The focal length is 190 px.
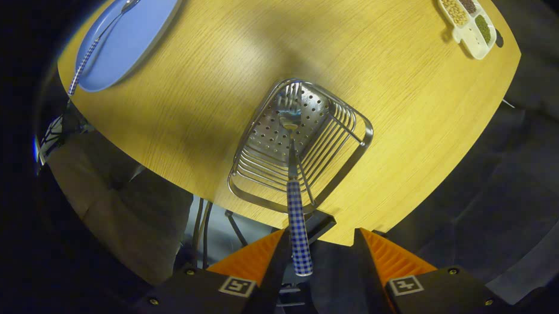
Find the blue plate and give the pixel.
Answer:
[146,23]

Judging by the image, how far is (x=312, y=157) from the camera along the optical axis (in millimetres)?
236

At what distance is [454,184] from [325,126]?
1.184 ft

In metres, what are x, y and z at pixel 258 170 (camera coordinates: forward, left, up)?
(0.248, 0.028, -0.020)

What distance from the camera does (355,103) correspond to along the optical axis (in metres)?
0.211

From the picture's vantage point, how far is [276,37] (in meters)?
0.173

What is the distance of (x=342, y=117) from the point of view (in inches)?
8.55

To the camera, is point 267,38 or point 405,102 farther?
point 405,102

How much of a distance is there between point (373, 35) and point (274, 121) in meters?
0.172

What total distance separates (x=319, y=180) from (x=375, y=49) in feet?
0.699

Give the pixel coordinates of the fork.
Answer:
(295,184)

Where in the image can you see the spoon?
[130,2]

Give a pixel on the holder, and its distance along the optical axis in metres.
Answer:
[301,142], 0.232 metres

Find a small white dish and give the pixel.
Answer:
(468, 23)

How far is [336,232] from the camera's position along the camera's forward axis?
331mm

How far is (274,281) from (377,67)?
0.257 metres

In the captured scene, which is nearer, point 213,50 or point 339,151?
point 213,50

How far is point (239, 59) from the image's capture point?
0.184 m

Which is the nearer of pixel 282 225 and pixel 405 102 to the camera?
pixel 405 102

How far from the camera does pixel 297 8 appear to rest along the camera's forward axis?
0.499ft

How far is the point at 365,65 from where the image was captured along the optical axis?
18.7 centimetres

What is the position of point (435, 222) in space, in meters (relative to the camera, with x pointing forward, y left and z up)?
(0.315, -0.348, -0.186)
